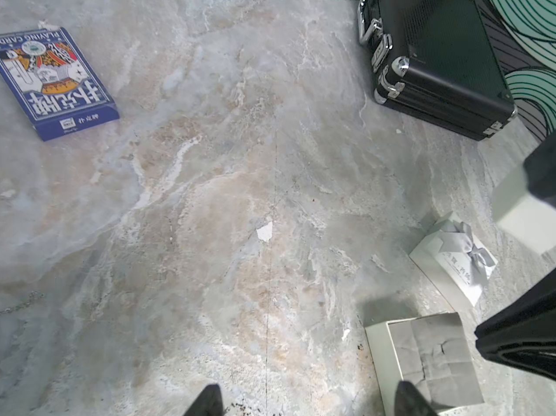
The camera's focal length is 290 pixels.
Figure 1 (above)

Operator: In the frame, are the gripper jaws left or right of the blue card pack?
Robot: Right
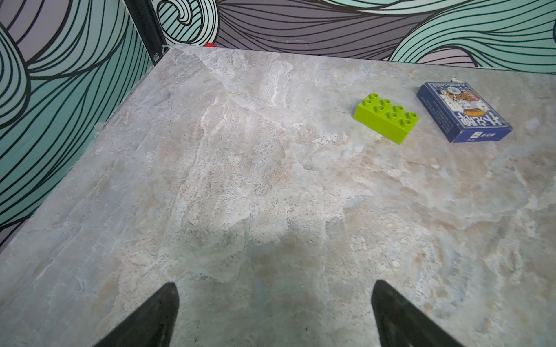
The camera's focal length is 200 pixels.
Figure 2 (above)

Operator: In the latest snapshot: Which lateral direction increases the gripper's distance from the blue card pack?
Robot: Left
